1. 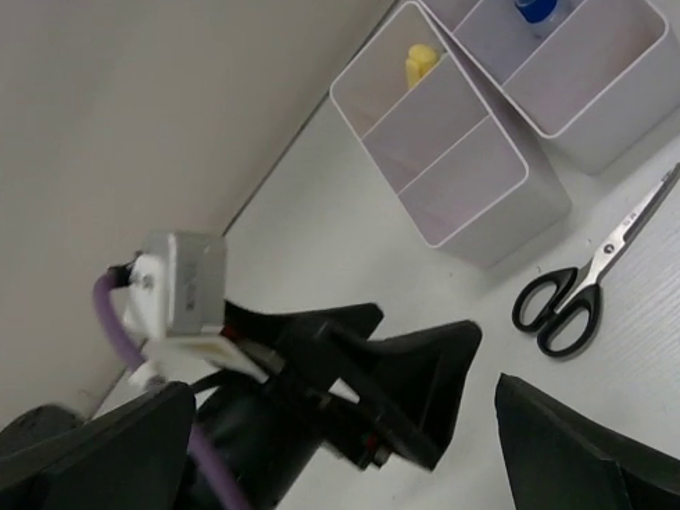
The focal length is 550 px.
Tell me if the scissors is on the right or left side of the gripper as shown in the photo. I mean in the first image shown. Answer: right
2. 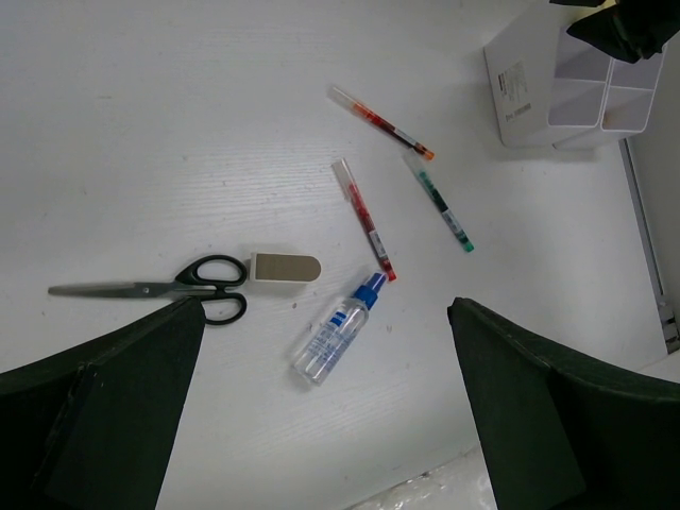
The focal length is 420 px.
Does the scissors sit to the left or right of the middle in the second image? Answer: left
